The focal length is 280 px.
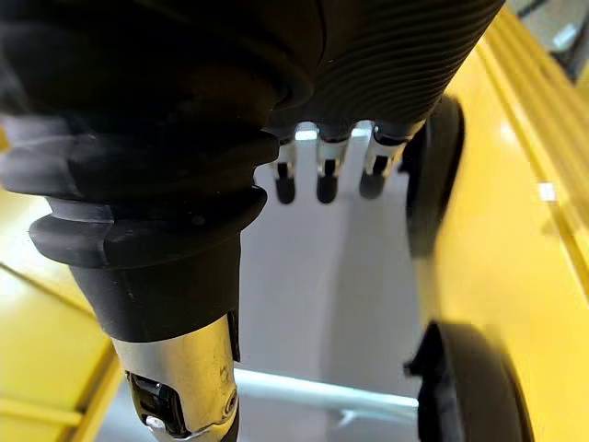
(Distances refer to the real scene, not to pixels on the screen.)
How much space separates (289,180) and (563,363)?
0.653ft

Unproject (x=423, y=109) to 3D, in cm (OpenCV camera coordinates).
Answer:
(4.9, -4.4, 9.9)

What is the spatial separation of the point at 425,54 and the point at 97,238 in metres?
0.090

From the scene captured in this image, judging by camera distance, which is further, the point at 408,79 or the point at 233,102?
the point at 408,79

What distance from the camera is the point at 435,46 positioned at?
2.77 inches

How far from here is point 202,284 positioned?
0.226 feet

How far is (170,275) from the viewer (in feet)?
0.214

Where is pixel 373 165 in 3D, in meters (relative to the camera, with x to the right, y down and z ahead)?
(0.046, -0.037, 0.151)

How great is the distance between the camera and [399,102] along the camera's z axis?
0.299 ft

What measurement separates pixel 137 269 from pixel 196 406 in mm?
49

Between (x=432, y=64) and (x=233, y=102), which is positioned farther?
(x=432, y=64)

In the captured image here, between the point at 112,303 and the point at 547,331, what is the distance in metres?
0.211

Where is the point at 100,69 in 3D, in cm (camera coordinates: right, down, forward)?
(-2.8, -2.4, 4.1)

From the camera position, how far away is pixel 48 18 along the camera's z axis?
0.037 metres

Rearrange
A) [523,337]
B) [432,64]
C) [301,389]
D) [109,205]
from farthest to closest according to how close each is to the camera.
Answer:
[301,389], [523,337], [432,64], [109,205]

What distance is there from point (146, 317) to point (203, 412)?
0.039 meters

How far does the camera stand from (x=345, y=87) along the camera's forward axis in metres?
0.082

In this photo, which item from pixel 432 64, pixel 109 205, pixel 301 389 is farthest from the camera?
pixel 301 389

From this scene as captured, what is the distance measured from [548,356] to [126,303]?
7.85 inches

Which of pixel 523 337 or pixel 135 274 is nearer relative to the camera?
pixel 135 274

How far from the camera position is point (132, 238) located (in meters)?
0.057

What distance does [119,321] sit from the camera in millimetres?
70

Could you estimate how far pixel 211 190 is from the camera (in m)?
0.060
